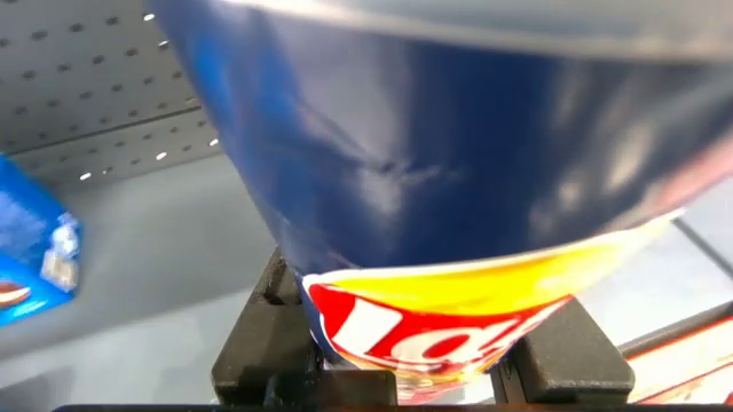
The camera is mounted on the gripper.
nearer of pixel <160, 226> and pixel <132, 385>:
pixel <132, 385>
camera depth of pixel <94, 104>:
32.3 cm
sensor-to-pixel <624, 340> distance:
25.7 cm
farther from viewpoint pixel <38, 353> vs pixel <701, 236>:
pixel <701, 236>
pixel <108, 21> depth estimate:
28.2 cm
